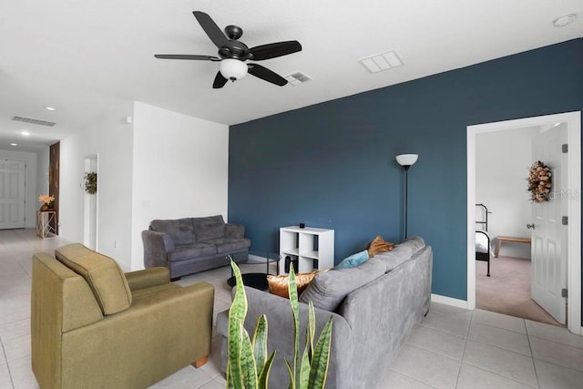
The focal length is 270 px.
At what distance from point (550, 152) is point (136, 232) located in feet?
17.8

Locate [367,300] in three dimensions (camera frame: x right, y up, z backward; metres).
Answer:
(0.42, -0.58, -1.47)

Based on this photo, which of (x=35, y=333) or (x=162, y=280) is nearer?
(x=35, y=333)

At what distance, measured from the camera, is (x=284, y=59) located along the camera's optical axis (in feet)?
9.37

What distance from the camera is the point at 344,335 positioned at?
1.31 metres

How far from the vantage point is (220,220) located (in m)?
5.11

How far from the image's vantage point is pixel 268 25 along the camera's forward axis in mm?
2258

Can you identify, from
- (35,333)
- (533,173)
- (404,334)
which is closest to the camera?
(35,333)

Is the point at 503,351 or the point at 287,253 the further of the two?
the point at 287,253

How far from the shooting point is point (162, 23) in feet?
7.36

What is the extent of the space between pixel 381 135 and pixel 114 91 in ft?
12.3

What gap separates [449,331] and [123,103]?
526 centimetres

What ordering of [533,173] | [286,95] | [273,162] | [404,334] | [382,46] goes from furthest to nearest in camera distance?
[273,162] → [286,95] → [533,173] → [382,46] → [404,334]

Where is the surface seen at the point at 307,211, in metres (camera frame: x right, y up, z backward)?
(0.26, -0.28, -4.41)

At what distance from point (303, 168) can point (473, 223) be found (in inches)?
96.6

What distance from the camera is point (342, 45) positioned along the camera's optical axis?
2580 mm

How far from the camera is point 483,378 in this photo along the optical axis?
183 cm

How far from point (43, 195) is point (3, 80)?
6638mm

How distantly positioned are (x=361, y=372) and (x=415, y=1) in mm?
2512

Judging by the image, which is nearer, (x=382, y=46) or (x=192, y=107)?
(x=382, y=46)

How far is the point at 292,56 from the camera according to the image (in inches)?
110

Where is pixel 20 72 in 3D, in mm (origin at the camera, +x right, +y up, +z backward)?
(-3232, 1456, -3207)

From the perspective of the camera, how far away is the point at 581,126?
2455mm
